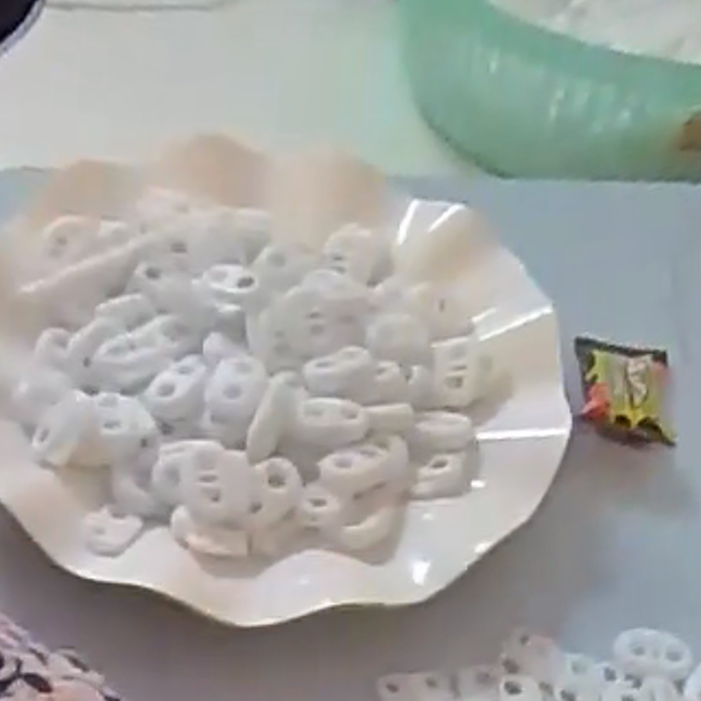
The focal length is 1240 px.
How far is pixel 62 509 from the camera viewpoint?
0.331m

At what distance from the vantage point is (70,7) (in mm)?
711

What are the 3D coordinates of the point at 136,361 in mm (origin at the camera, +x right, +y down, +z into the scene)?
(-63, 4, 366)

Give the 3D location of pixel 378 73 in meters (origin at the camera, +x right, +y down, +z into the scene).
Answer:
(0.016, -0.157, 0.745)

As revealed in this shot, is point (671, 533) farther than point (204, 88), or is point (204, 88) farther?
point (204, 88)

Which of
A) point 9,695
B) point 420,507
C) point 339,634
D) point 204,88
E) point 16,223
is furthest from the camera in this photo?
point 204,88

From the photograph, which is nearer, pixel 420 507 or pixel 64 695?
pixel 64 695

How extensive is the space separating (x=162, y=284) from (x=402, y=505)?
0.106 m

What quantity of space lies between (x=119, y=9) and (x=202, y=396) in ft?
1.384

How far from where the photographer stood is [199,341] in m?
0.377

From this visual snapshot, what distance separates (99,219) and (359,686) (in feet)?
0.583

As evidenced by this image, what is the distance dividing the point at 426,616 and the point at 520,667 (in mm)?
33

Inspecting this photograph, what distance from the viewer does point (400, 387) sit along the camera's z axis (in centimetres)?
37.6

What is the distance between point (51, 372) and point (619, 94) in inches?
11.43

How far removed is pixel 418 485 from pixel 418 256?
9.2 cm

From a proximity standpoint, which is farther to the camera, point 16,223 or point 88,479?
point 16,223

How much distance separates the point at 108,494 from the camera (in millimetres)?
338

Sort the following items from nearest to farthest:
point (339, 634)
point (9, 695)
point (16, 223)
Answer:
1. point (9, 695)
2. point (339, 634)
3. point (16, 223)

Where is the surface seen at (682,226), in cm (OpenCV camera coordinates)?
(12.7, -4.6, 48.9)

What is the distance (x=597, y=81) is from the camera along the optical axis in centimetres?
53.8

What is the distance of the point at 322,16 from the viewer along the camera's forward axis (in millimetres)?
728

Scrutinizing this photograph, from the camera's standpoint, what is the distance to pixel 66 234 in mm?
396

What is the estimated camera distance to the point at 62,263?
390mm
